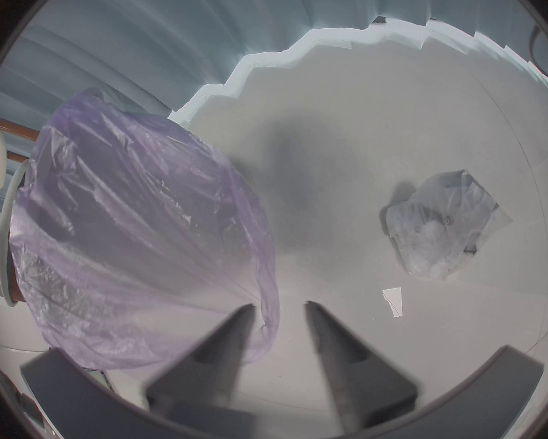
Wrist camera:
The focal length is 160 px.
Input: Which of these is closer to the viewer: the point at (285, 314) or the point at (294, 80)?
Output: The point at (285, 314)
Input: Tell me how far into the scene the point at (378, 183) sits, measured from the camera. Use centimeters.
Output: 18.7 cm
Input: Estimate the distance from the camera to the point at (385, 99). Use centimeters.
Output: 19.8 cm
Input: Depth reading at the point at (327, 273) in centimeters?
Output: 19.6 cm
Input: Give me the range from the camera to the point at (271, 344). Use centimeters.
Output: 20.5 cm
